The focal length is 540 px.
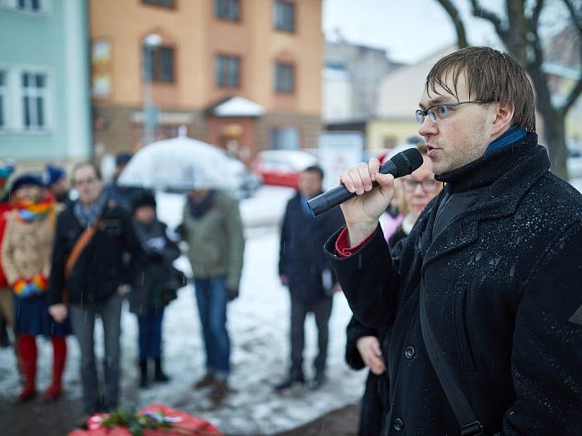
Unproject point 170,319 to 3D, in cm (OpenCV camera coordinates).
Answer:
(-150, 126, 672)

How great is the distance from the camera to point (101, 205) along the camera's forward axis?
428 centimetres

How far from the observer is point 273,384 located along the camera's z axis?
16.1ft

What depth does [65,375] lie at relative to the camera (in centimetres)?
511

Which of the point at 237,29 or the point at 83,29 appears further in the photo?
the point at 237,29

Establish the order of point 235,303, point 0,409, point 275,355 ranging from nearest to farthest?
point 0,409, point 275,355, point 235,303

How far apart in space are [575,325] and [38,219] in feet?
14.3

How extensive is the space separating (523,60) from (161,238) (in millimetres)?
7706

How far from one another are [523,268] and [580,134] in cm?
6777

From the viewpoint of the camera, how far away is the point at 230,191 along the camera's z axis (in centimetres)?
546

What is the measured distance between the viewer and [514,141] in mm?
1516

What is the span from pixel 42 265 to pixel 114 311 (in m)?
0.83

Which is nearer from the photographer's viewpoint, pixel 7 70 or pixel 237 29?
pixel 7 70

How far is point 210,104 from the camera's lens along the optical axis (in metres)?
26.2

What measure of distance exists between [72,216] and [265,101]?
25290 millimetres

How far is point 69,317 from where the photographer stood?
4457 mm

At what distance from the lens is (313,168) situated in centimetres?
487

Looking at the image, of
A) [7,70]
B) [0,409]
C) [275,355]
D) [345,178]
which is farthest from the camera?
[7,70]

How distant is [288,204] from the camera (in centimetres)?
498

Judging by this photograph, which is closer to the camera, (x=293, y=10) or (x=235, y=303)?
(x=235, y=303)

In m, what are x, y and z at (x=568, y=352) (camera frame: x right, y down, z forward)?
(0.66, 0.32, 1.29)

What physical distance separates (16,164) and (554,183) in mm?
19518

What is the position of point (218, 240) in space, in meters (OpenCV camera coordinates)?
(-0.66, 0.20, 4.94)
